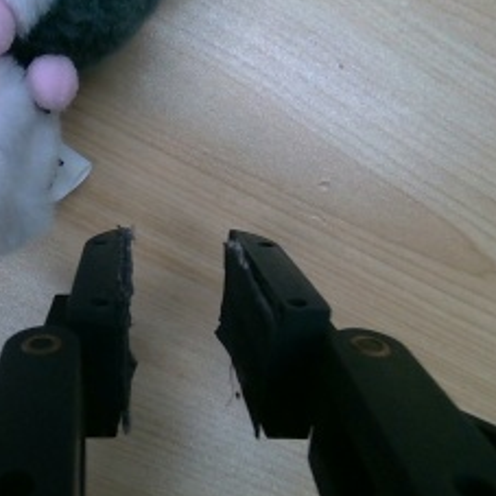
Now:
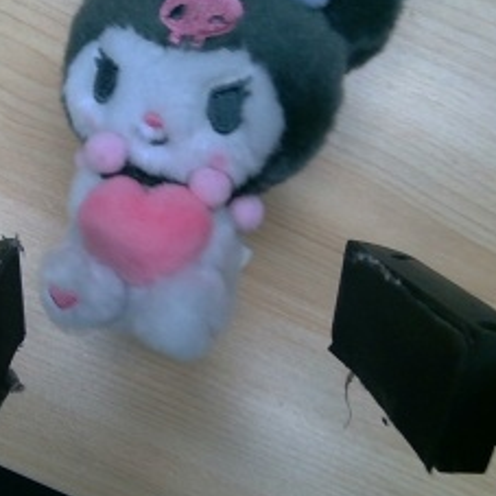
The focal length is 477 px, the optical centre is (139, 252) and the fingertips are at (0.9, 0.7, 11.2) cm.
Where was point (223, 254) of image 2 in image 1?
[9, 129]
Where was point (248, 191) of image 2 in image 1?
[52, 46]
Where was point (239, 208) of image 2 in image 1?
[38, 70]
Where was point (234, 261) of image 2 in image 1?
[38, 150]
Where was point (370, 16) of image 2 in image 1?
out of view
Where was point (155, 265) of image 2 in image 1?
out of view
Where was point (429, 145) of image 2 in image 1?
[310, 42]
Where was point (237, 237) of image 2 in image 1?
[36, 113]
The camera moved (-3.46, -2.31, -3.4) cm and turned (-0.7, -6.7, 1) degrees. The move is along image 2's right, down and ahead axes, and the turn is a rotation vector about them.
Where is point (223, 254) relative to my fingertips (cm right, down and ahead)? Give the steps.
Match in image 1: (9, 129)
Lens distortion: small
With the camera's turn undone = (9, 129) rotated by (0.7, 6.7, -1) degrees = (65, 128)
Parallax in x = 65 − 223 = -158 px
Pixels from centre = 65 − 139 = -74 px
Depth = (focal length × move right − pixels from centre × move ahead) ÷ parallax = (477 × (-3.46) − (-74) × (-3.4)) ÷ (-158) = (-1650.42 − 251.6) ÷ (-158) = -1902.02 ÷ (-158) = 12.0 cm
Right of the camera = (x − centre x) × depth ÷ focal length = (223 − 139) × 12.0 ÷ 477 = 2.1 cm
Down from the camera = (y − centre y) × depth ÷ focal length = (254 − 252) × 12.0 ÷ 477 = 0.1 cm
From the fingertips = (right, down, depth) − fingertips = (2.1, 0.1, 12.0) − (0.9, 0.7, 11.2) = (1.2, -0.6, 0.8) cm
Would closing now pinch that exact spot? maybe
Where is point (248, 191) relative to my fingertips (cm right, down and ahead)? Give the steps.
Match in image 1: (52, 46)
Lens distortion: small
With the camera's turn undone = (52, 46) rotated by (0.7, 6.7, -1) degrees = (105, 43)
Parallax in y = 43 − 191 = -148 px
Pixels from centre = 43 − 252 = -209 px
Depth = (focal length × move down − pixels from centre × move ahead) ÷ parallax = (477 × (-2.31) − (-209) × (-3.4)) ÷ (-148) = (-1101.87 − 710.6) ÷ (-148) = -1812.47 ÷ (-148) = 12.2 cm
Right of the camera = (x − centre x) × depth ÷ focal length = (248 − 139) × 12.2 ÷ 477 = 2.8 cm
Down from the camera = (y − centre y) × depth ÷ focal length = (191 − 252) × 12.2 ÷ 477 = -1.6 cm
From the fingertips = (right, down, depth) − fingertips = (2.8, -1.6, 12.2) − (0.9, 0.7, 11.2) = (1.9, -2.3, 1.0) cm
Would closing now pinch that exact spot? no
